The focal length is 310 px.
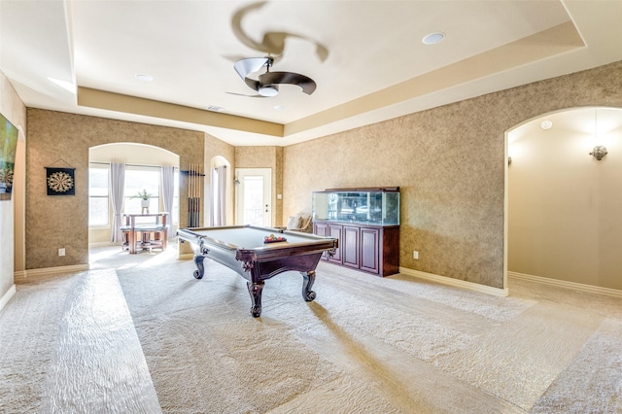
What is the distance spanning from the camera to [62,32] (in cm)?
251

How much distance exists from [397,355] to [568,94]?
3439mm

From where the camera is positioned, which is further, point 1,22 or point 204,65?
point 204,65

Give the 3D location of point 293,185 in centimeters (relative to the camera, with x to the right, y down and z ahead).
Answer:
(-44, -54, 752)

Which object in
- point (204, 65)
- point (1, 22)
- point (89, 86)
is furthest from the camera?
point (89, 86)

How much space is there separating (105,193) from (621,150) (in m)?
10.4

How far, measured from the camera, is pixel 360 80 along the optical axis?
432cm

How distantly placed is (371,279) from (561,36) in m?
3.62

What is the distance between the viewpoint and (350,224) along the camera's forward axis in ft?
17.7

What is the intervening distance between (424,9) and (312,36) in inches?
43.1

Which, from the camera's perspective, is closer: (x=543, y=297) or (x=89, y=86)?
(x=543, y=297)

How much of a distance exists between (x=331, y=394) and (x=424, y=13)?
3174 mm

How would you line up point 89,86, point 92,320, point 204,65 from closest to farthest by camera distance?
point 92,320, point 204,65, point 89,86

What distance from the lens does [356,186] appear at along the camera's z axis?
19.6 feet

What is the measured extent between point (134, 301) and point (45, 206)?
279cm

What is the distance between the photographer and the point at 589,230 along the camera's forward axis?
4246 millimetres

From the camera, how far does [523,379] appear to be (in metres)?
2.12

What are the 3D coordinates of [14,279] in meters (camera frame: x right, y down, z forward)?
(-4.35, 1.06, 4.47)

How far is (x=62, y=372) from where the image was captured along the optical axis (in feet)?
7.18

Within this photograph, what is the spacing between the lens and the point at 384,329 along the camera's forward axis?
2.91 meters

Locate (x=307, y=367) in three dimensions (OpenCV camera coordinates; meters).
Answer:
(-0.03, 1.19, 2.25)

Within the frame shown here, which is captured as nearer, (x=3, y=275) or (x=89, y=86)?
(x=3, y=275)

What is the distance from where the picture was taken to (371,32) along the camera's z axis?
3.09m
